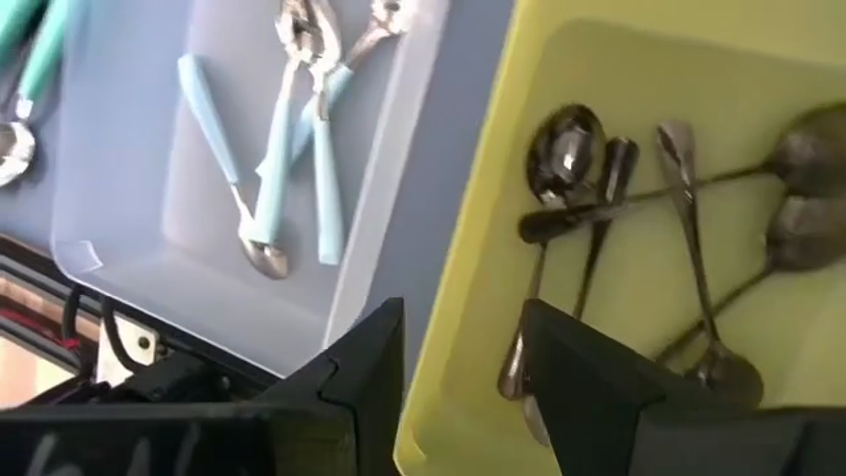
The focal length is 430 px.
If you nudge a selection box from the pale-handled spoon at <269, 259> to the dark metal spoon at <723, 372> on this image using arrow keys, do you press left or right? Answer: Right.
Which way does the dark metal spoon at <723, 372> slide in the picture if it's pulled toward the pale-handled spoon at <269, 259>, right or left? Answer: Left.
